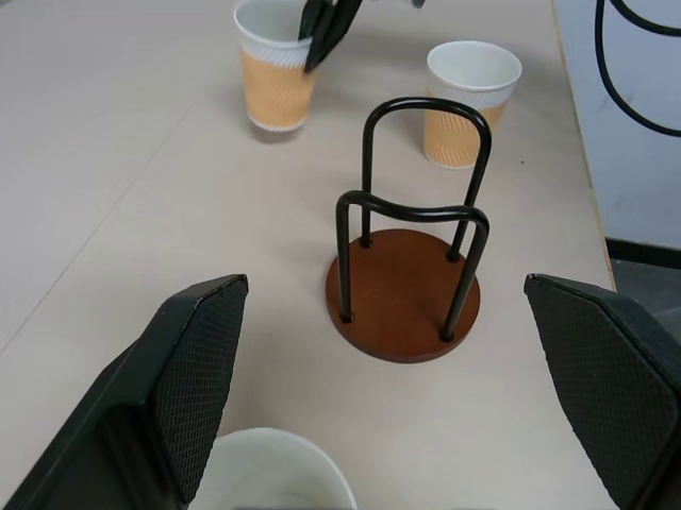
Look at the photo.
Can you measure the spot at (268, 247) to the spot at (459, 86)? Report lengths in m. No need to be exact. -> 0.18m or so.
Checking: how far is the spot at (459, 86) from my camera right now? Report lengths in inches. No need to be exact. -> Its depth is about 12in.
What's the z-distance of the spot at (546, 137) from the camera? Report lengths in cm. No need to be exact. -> Roughly 39cm.
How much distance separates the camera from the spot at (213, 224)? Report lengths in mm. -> Somewhere near 334mm.
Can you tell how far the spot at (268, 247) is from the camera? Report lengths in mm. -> Maybe 317mm.
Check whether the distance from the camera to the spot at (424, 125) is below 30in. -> Yes
